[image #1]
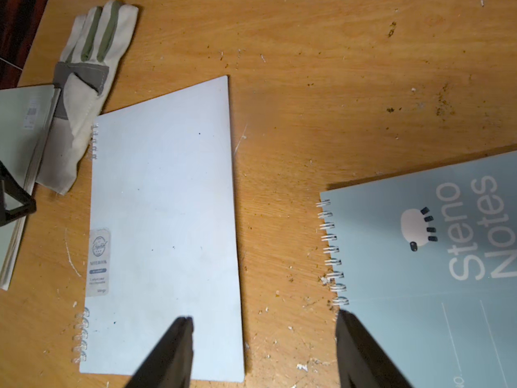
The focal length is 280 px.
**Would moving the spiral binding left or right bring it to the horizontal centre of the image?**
Right

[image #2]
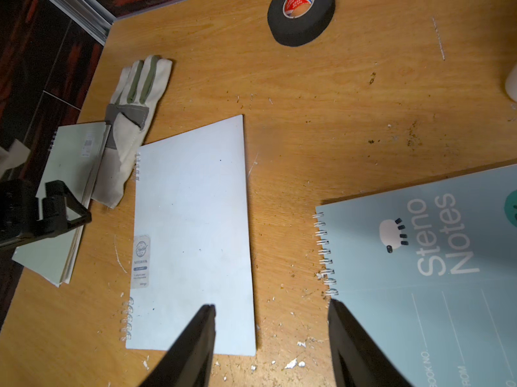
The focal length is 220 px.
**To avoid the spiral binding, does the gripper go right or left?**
Right

